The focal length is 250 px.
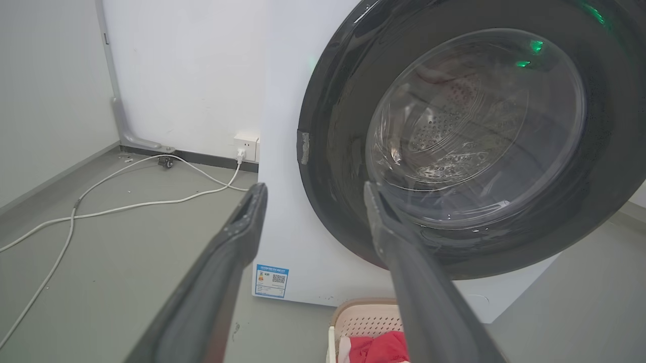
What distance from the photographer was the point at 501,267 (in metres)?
0.434

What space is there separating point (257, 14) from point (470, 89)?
705 millimetres

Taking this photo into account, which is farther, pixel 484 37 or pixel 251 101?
pixel 251 101

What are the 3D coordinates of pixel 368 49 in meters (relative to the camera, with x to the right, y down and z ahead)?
(0.054, -0.147, 0.292)

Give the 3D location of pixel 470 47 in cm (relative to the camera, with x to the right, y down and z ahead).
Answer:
(19.1, -16.5, 31.7)

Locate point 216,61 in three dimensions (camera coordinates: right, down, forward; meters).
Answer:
(-0.382, -0.403, 0.881)

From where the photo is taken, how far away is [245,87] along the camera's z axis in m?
0.933

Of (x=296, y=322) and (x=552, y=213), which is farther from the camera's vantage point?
(x=296, y=322)

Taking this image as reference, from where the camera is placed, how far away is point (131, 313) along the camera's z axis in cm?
54.6

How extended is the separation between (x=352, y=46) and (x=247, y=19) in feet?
2.240

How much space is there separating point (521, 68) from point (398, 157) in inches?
8.32

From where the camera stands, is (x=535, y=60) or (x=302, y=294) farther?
(x=302, y=294)

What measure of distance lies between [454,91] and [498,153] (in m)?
0.148

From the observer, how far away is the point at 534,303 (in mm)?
718

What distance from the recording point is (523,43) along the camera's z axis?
29.8 centimetres

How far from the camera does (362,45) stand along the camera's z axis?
0.289 metres

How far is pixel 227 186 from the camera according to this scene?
102.2 cm

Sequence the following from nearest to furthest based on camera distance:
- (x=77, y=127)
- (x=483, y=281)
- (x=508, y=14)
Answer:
1. (x=508, y=14)
2. (x=483, y=281)
3. (x=77, y=127)

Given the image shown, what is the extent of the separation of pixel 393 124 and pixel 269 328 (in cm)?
52.4

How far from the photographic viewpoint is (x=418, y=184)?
1.497ft

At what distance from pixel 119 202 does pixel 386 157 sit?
0.926m

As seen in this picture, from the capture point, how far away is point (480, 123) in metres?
0.403

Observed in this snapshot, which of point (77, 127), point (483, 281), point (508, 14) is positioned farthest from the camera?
point (77, 127)
